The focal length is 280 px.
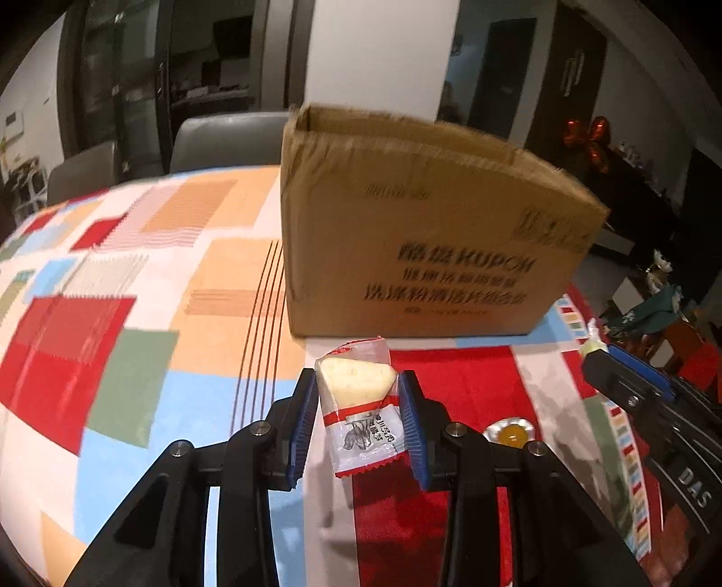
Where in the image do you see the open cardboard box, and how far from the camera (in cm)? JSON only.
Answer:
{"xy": [424, 253], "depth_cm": 15.5}

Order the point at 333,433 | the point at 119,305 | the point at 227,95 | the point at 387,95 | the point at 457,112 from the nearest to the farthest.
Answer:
1. the point at 333,433
2. the point at 119,305
3. the point at 387,95
4. the point at 227,95
5. the point at 457,112

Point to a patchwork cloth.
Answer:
[113,316]

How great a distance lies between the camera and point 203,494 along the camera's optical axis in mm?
58

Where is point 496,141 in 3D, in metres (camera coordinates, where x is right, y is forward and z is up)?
(0.143, 0.223, 0.172)

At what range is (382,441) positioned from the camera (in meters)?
0.105

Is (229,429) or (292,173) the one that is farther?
(229,429)

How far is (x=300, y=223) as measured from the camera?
13.4 cm

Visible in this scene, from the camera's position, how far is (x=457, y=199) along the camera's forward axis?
129 millimetres

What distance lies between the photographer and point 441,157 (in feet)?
0.367

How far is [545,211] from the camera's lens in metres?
0.134

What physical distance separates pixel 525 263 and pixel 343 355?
0.450ft

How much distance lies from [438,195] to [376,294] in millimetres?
75

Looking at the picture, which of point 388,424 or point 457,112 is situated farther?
point 457,112

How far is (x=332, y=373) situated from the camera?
0.386 ft

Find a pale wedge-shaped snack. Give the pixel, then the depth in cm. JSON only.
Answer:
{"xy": [359, 407], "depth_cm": 11.1}

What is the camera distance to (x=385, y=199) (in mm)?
128

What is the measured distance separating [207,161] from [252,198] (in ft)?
0.850

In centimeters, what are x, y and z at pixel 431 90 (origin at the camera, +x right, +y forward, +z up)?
(31.8, 90.5, 94.2)

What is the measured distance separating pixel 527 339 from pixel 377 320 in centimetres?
16.3
